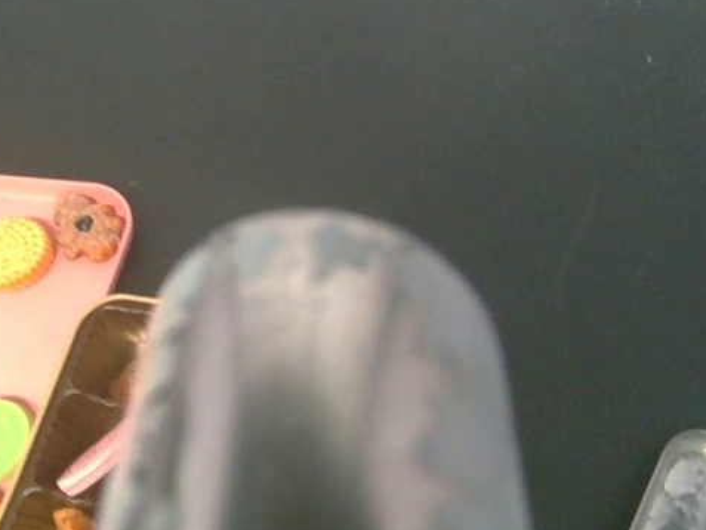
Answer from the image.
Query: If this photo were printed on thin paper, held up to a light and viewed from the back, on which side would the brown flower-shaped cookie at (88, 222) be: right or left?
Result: right
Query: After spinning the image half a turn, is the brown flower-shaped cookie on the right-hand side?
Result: yes
